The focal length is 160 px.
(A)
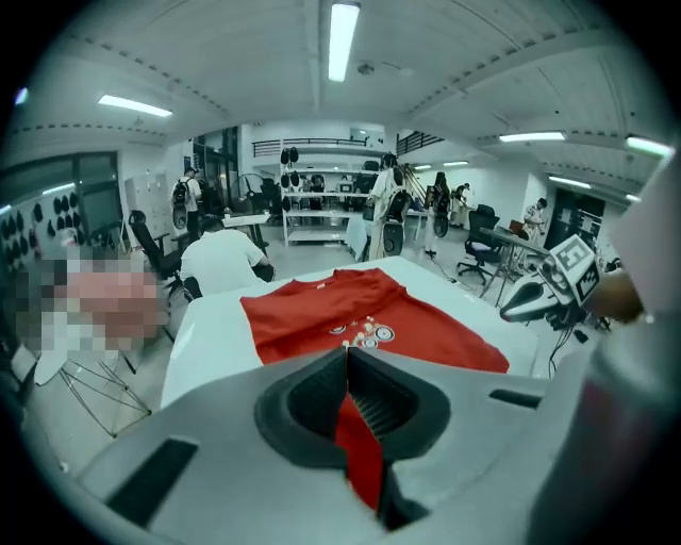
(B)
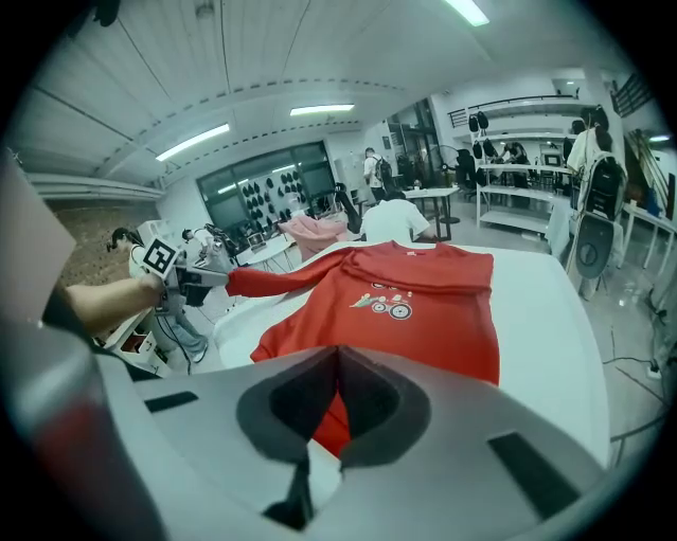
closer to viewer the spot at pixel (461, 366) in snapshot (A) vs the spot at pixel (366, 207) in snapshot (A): the spot at pixel (461, 366) in snapshot (A)
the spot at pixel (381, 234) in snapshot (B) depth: 1143 millimeters
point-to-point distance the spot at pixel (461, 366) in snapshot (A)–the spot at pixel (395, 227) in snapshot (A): 1933 millimeters
